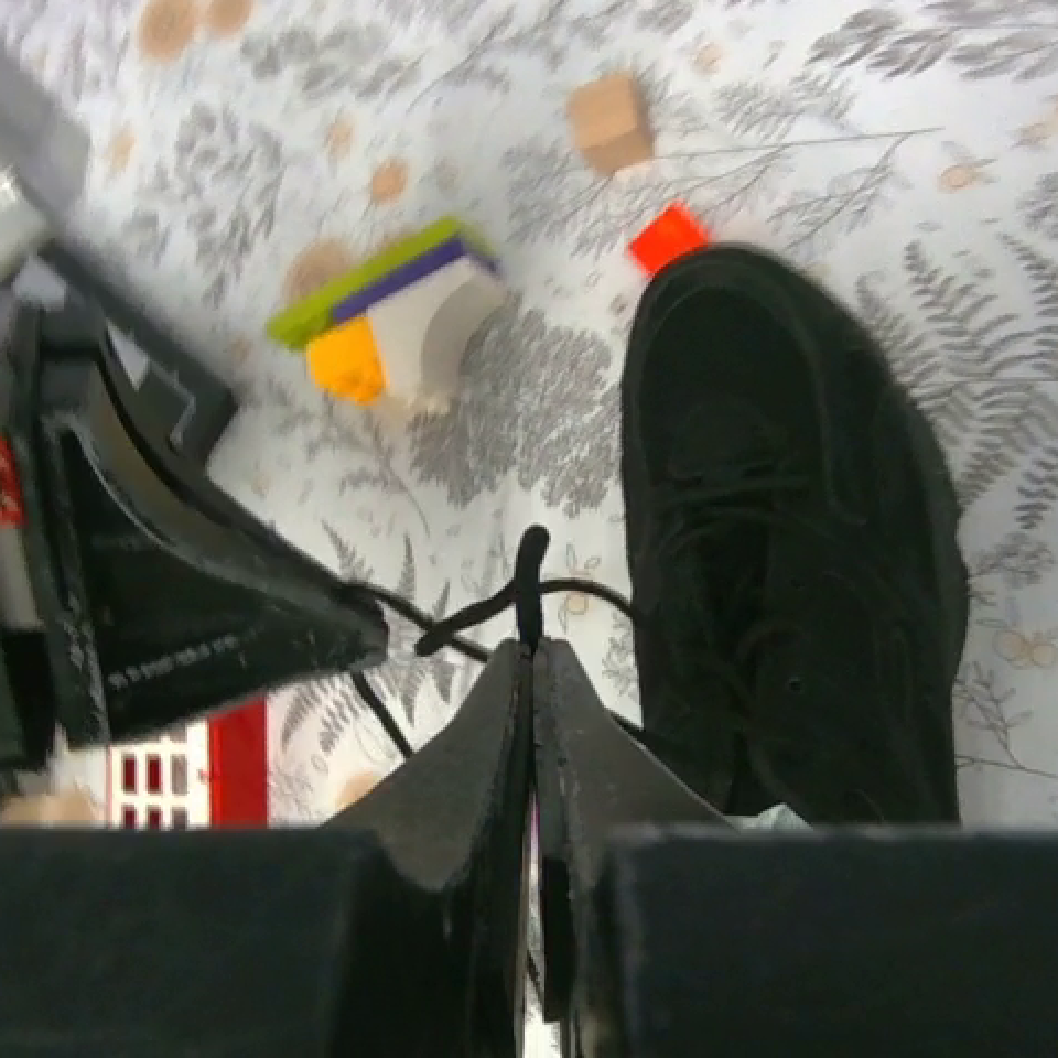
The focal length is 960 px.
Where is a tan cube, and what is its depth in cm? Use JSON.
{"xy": [611, 137], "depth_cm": 35.2}
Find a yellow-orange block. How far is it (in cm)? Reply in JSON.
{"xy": [340, 353], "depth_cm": 38.3}
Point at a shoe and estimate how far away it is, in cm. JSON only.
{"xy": [787, 486], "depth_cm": 26.8}
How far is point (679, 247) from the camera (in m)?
0.33
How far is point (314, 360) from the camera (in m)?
0.39
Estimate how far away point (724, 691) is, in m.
0.24
